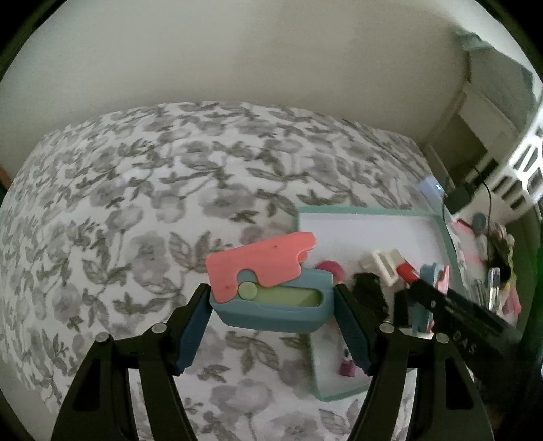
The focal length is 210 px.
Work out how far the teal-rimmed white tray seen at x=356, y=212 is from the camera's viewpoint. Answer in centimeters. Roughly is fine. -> 27 cm
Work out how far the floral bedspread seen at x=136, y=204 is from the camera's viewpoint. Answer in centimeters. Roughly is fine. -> 26 cm
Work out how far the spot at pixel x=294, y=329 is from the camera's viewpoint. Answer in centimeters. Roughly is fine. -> 11 cm
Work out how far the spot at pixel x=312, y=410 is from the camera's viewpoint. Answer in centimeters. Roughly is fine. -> 17 cm
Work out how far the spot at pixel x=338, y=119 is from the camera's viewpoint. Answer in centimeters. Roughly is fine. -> 42 cm
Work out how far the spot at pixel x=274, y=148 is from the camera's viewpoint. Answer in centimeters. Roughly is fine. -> 34 cm
